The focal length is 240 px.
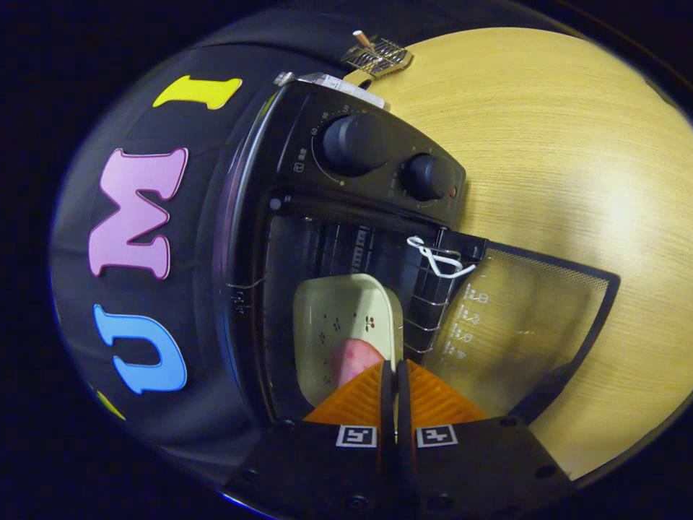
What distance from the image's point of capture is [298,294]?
225mm

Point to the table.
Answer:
[611, 180]

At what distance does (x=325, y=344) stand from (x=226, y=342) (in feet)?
0.355

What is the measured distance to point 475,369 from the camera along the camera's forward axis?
0.621 ft

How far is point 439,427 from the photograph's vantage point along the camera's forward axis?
0.057 m

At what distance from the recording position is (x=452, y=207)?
18.3 centimetres

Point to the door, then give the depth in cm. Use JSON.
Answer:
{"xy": [528, 325], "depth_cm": 15.2}

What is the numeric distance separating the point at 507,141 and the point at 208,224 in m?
0.637

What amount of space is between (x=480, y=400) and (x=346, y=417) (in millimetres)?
196

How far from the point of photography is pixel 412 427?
0.066 metres

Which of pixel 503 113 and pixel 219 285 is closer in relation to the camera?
pixel 219 285

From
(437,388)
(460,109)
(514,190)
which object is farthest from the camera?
(460,109)

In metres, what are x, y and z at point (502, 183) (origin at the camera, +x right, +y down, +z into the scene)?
(0.143, -0.087, 0.177)

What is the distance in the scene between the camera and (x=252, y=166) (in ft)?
0.297

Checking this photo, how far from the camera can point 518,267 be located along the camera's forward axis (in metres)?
0.164

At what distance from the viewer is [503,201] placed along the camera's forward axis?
0.178 metres

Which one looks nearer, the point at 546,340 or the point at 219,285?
the point at 219,285

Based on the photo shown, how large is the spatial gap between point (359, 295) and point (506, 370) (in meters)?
0.165

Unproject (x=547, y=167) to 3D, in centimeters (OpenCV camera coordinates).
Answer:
(17.0, -10.0, 13.7)
